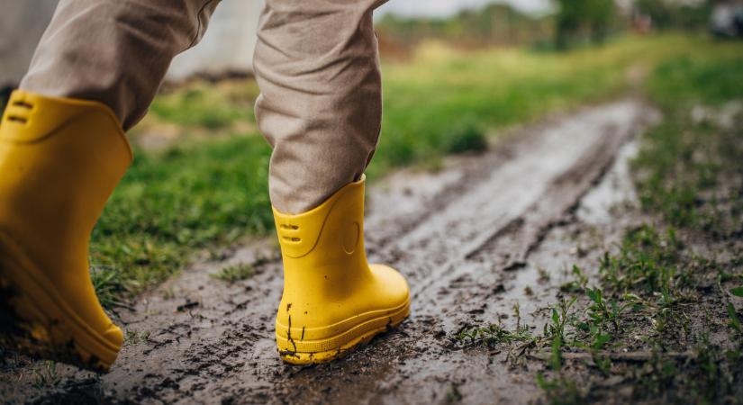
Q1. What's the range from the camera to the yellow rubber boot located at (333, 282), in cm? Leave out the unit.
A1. 83.0

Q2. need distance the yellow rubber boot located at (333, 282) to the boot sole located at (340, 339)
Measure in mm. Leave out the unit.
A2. 69

